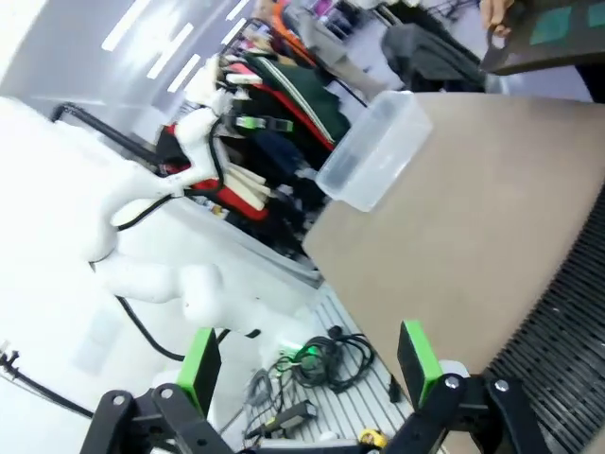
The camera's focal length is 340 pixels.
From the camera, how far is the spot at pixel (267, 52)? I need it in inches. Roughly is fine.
69 in.
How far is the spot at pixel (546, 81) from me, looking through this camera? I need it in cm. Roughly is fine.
158 cm.
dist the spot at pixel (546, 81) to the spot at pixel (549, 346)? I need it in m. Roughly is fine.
2.06 m.
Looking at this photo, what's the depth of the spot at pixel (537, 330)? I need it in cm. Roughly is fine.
34 cm.
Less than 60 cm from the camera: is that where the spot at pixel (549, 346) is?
Yes.
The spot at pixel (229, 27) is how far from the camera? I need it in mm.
6027 mm.
